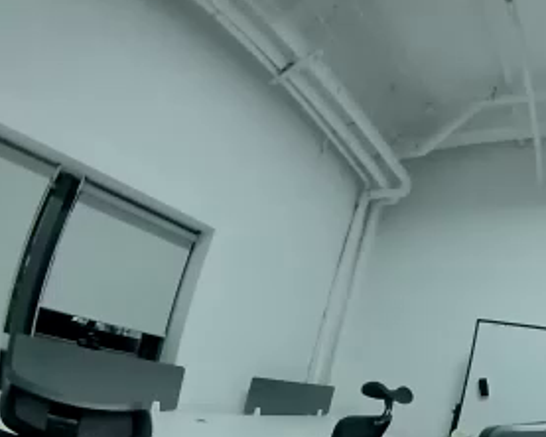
The spot at pixel (353, 156) — depth? I need it in metres. Digits only.
=> 2.46
The spot at pixel (420, 73): more than 2 metres from the lens or not? Answer yes or no.
=> Yes.
Please compute the straight-line distance between the spot at pixel (217, 312) and the spot at pixel (389, 213). I need it in metres. Digits only.
=> 1.79
how far away is the spot at pixel (217, 312) from the camera in this shot
I need it in metres. Digits only.
=> 1.74
Quick one: depth of the spot at pixel (414, 380)? I need it in metres. Digits only.
=> 1.73
